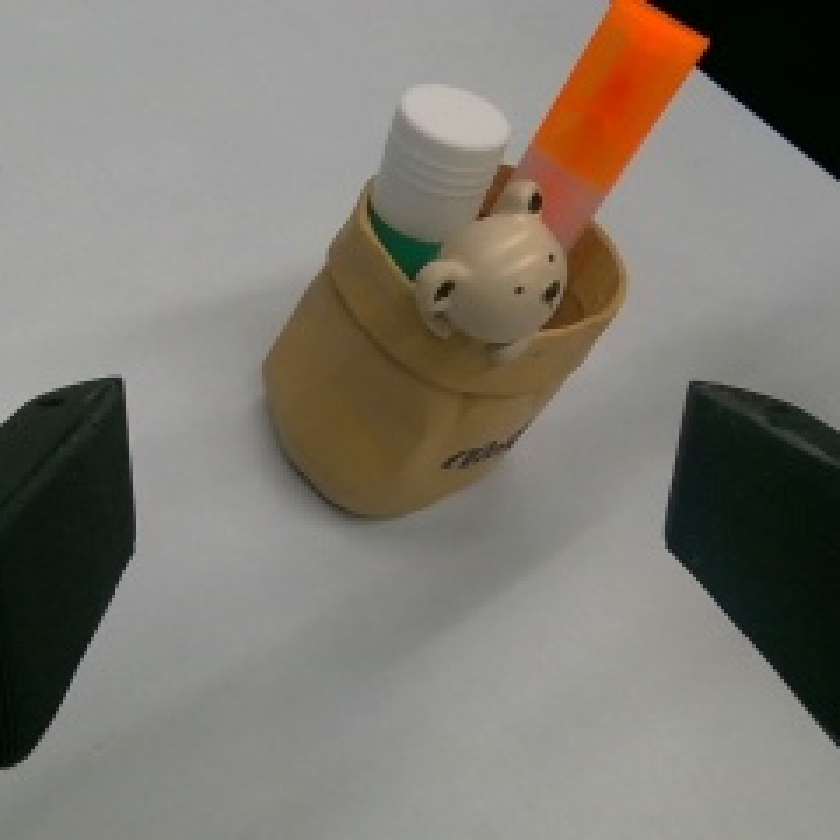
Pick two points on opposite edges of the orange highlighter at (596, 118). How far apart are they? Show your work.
True size ≈ 2.4 cm
Endpoints: (558, 95), (642, 146)
Size in pixels = √((642 - 558)² + (146 - 95)²) = 98 px
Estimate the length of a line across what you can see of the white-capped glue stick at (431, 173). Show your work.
True size ≈ 4.0 cm
Endpoints: (394, 257), (468, 91)
Size in pixels = √((468 - 394)² + (257 - 91)²) = 182 px
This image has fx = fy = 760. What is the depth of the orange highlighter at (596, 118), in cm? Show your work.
Depth = focal length · true size / size in pixels = 760 · 2.4 / 98 = 18.6 cm
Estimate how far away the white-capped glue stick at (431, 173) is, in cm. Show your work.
Depth = focal length · true size / size in pixels = 760 · 4.0 / 182 = 16.7 cm
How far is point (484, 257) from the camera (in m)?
0.15
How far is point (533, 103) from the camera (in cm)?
41.6
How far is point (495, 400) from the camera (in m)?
0.19
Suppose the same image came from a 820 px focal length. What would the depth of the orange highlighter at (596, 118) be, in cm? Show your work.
Depth = focal length · true size / size in pixels = 820 · 2.4 / 98 = 20.1 cm
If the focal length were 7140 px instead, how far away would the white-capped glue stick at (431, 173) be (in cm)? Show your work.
Depth = focal length · true size / size in pixels = 7140 · 4.0 / 182 = 156.9 cm
